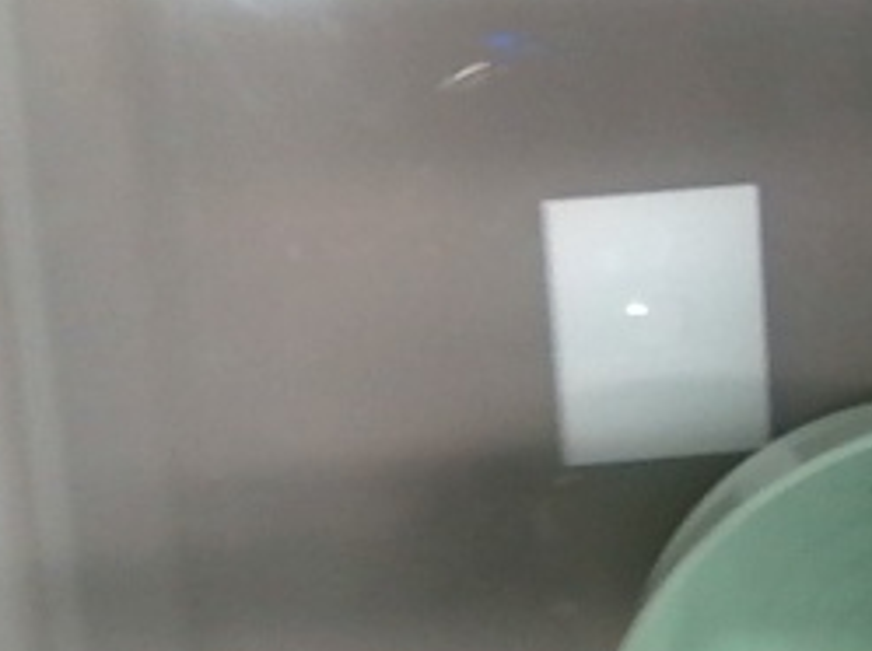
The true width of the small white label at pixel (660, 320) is 1.4 inches.
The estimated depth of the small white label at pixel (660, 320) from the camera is 9.1 inches.
